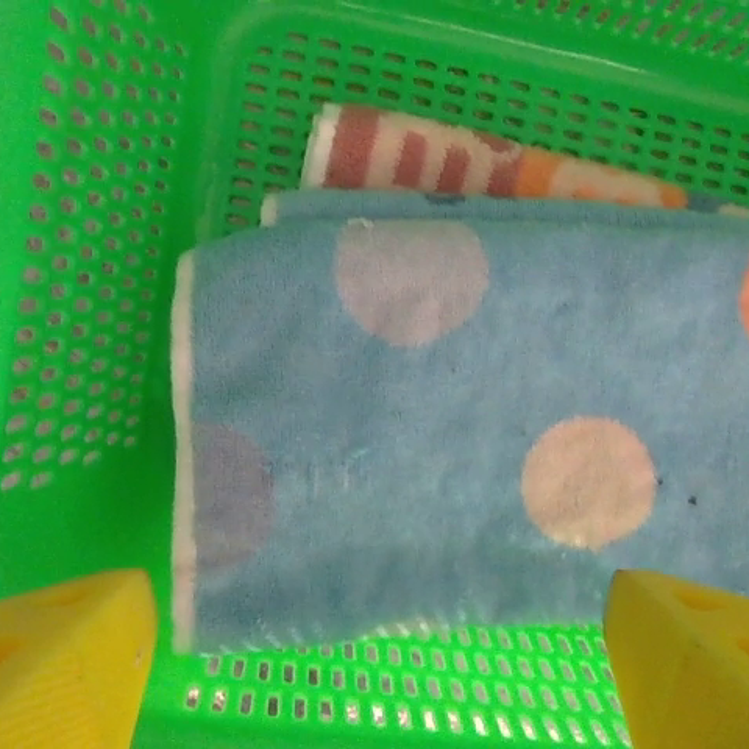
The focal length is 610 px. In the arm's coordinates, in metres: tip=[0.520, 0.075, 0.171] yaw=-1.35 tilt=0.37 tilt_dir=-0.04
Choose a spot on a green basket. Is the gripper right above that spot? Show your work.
Green basket: pixel (102, 136)
Spot straight below the gripper: (349, 468)
Gap right in the picture: about -0.065 m
Gap up in the picture: about 0.091 m
Picture right, in the arm's axes = (cos(yaw), sin(yaw)) = (cos(-1.35), sin(-1.35)) = (0.219, -0.976)
Picture up, in the arm's axes = (-sin(yaw), cos(yaw)) = (0.976, 0.219)
Move = gap right * picture right + gap up * picture up = -0.065 * (0.219, -0.976) + 0.091 * (0.976, 0.219) = (0.075, 0.083) m
Goal = tip + move = (0.520, 0.075) + (0.075, 0.083) = (0.595, 0.158) m
Length of the move = sqrt(0.075^2 + 0.083^2) = 0.112 m
Lined up (within 0.02 m)? 0.112 >= 0.02, so no
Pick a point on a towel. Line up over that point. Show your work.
Towel: pixel (454, 409)
Spot straight below the gripper: (349, 468)
Gap right in the picture: about 0.032 m
Gap up in the picture: about 0.015 m
Picture right, in the arm's axes = (cos(yaw), sin(yaw)) = (cos(-1.35), sin(-1.35)) = (0.219, -0.976)
Picture up, in the arm's axes = (-sin(yaw), cos(yaw)) = (0.976, 0.219)
Move = gap right * picture right + gap up * picture up = 0.032 * (0.219, -0.976) + 0.015 * (0.976, 0.219) = (0.022, -0.028) m
Goal = tip + move = (0.520, 0.075) + (0.022, -0.028) = (0.542, 0.047) m
Length of the move = sqrt(0.022^2 + (-0.028)^2) = 0.036 m
Already lined up (within 0.02 m)? 0.036 >= 0.02, so no
